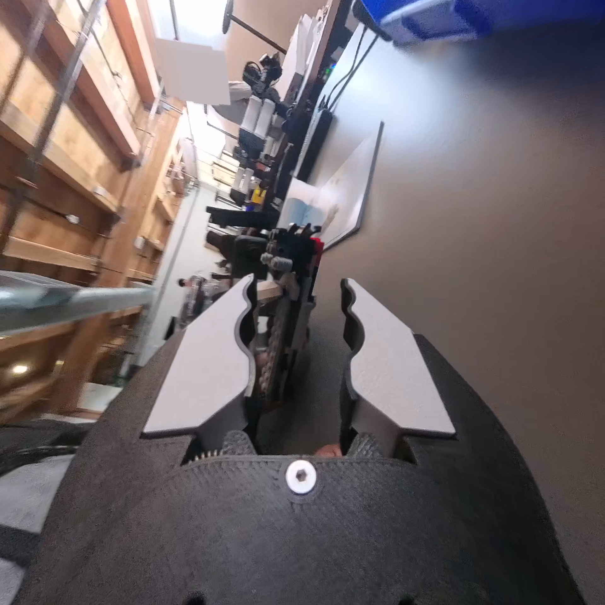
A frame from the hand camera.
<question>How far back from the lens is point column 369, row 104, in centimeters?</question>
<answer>31.9 centimeters or so.</answer>
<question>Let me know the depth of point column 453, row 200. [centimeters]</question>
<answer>The camera is 14.4 centimeters from point column 453, row 200.</answer>
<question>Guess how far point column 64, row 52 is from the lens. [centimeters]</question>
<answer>Approximately 289.8 centimeters.</answer>
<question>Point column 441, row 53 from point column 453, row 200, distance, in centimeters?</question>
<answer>My estimate is 15.3 centimeters.</answer>
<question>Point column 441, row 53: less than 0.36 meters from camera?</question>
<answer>yes</answer>
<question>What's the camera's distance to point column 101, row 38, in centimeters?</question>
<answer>Its depth is about 354.9 centimeters.</answer>
